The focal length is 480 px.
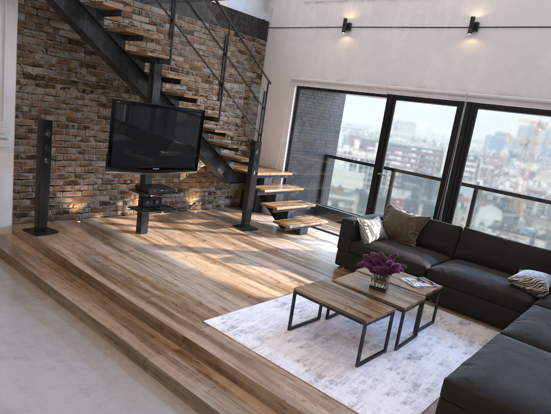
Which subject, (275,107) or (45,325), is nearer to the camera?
(45,325)

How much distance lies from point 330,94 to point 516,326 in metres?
4.34

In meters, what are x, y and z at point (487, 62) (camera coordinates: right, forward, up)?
(2.39, 5.38, 1.71)

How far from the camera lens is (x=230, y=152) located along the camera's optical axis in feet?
24.6

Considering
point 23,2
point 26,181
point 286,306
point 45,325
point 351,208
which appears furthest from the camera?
point 351,208

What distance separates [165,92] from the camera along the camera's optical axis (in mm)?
5694

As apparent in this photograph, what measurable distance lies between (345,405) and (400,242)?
2.94 m

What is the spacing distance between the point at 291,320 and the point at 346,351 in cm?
47

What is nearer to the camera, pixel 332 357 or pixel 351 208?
pixel 332 357

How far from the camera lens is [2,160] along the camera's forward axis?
16.6ft

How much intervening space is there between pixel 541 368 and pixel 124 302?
3.00 meters

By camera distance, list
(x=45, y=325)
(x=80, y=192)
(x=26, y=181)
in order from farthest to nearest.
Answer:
(x=80, y=192)
(x=26, y=181)
(x=45, y=325)

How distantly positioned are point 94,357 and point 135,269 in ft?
4.15

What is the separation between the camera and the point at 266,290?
446 cm

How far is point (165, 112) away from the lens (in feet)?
17.3

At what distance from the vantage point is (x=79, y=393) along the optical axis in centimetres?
291

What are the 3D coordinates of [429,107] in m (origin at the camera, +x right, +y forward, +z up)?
(1.92, 5.94, 1.33)

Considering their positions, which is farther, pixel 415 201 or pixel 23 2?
pixel 415 201

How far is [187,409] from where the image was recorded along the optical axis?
115 inches

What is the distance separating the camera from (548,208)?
16.9 ft

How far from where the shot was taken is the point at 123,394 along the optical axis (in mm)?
2958

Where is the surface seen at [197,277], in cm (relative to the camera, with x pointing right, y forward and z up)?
(-74, 453, -60)

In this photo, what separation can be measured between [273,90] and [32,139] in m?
3.63
